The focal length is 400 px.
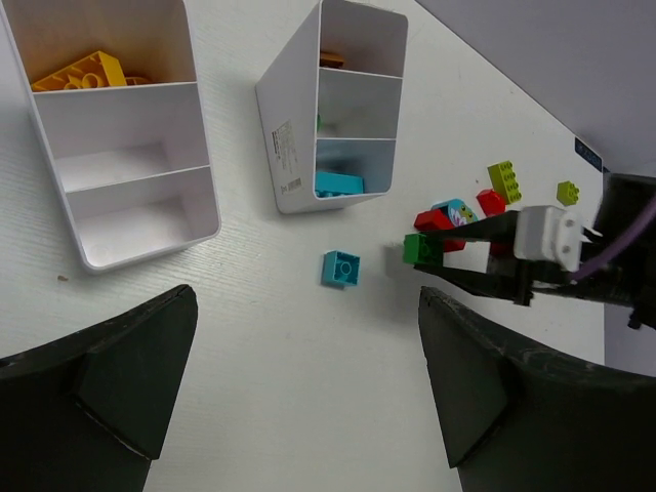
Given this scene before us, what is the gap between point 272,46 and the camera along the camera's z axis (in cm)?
43.2

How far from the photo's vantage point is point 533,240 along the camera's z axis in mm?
299

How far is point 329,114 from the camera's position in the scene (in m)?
0.42

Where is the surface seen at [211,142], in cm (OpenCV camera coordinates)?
(-10.4, -10.2, 38.3)

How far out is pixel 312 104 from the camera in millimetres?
327

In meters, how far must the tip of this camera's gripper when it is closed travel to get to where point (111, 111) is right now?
0.20

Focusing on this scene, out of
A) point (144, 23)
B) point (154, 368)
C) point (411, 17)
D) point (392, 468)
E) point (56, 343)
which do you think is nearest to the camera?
point (56, 343)

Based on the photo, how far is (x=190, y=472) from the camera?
33.5 cm

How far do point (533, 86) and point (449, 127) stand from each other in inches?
9.35

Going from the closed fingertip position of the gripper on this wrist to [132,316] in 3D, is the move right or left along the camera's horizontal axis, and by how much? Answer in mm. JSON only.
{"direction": "left", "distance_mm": 45}

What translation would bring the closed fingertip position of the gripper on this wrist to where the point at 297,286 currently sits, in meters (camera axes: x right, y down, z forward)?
(-0.018, 0.021, 0.262)

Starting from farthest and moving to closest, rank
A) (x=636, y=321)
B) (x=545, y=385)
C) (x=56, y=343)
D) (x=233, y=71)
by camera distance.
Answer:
(x=233, y=71), (x=636, y=321), (x=56, y=343), (x=545, y=385)

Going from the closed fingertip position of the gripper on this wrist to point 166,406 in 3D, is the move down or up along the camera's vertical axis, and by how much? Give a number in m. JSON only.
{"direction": "down", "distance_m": 0.031}

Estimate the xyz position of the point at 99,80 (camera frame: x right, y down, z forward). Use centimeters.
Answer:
(-14.9, -11.5, 26.9)

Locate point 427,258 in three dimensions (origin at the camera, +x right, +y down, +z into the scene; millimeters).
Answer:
(118, 10, 441)

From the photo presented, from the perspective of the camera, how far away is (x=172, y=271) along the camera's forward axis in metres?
0.35

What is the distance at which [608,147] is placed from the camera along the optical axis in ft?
2.63

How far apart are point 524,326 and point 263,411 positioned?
1.419ft

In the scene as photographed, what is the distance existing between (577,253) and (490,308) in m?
0.28

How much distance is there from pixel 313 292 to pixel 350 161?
0.14 m

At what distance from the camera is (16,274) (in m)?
0.29

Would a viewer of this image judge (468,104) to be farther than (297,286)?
Yes

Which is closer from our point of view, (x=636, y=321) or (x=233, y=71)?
(x=636, y=321)

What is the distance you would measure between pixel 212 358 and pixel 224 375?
0.066 ft

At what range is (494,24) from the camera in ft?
1.92

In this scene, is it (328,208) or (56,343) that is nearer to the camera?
(56,343)

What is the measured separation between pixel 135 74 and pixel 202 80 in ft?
0.29
